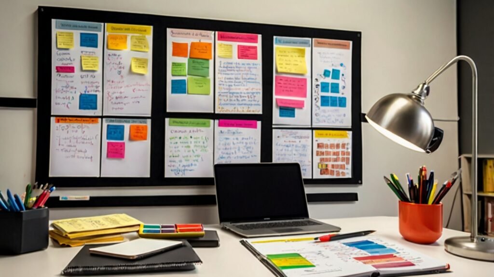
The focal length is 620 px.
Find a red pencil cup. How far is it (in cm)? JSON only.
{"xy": [420, 221], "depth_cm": 131.2}
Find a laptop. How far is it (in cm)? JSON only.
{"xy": [264, 200], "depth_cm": 157.1}
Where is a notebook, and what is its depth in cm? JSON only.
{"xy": [132, 265], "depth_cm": 109.2}
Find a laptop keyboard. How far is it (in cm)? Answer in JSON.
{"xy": [276, 224], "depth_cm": 148.7}
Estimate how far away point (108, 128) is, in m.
1.627
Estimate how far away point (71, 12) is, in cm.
161.3
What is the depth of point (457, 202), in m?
1.931
